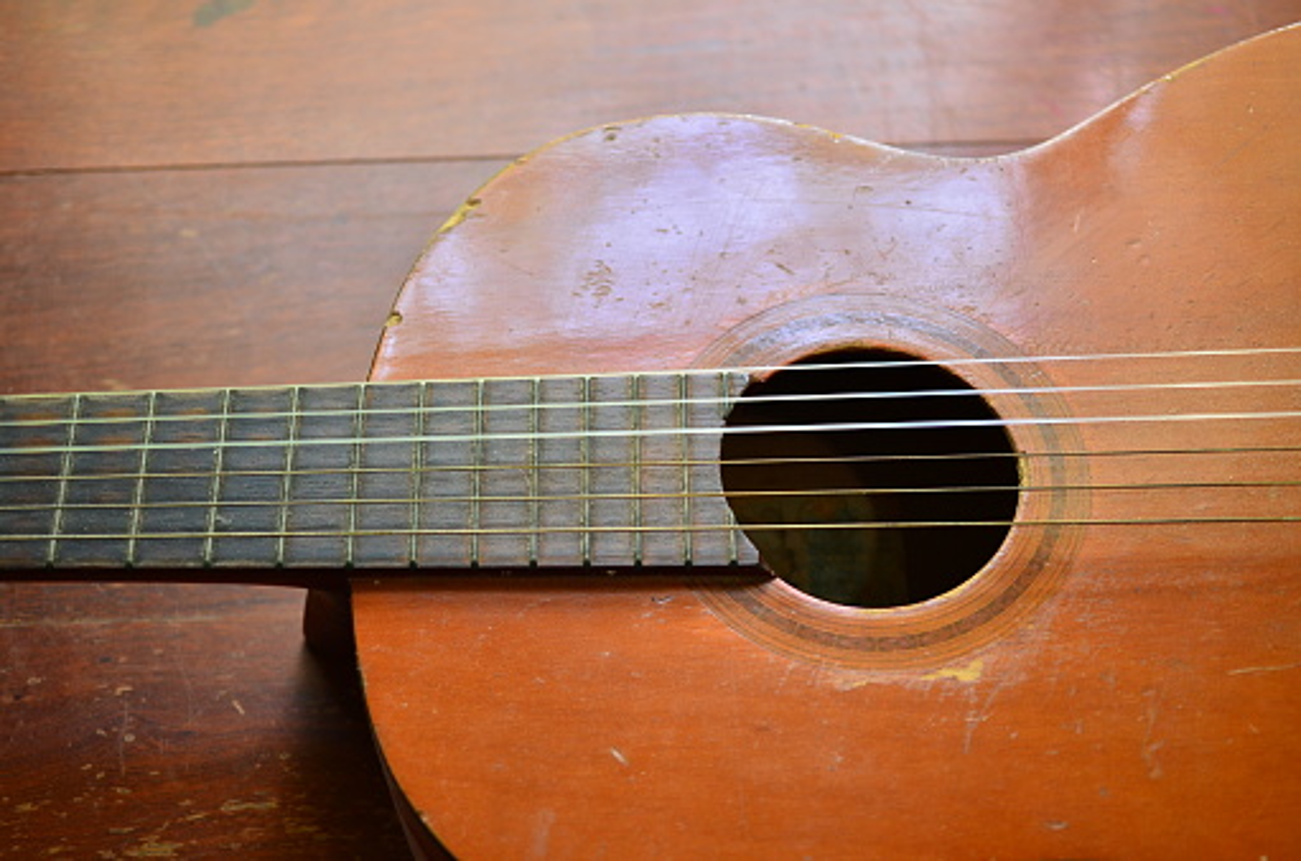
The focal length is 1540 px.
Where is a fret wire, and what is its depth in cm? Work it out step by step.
Location: (726, 510)
Endpoints: (724, 373), (734, 564)
Size in the image = √((734 - 724)² + (564 - 373)²) = 191 px
Actual size ≈ 5.0 cm
Depth = focal length × actual size / size in the image = 1540 × 5.0 / 191 = 40.3 cm
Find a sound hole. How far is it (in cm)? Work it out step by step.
Location: (869, 477)
Endpoints: (724, 444), (1014, 510)
Size in the image = √((1014 - 724)² + (510 - 444)²) = 297 px
Actual size ≈ 9.0 cm
Depth = focal length × actual size / size in the image = 1540 × 9.0 / 297 = 46.7 cm
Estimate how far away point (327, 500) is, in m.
0.394
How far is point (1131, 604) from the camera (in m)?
0.382
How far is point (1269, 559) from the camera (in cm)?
38.5
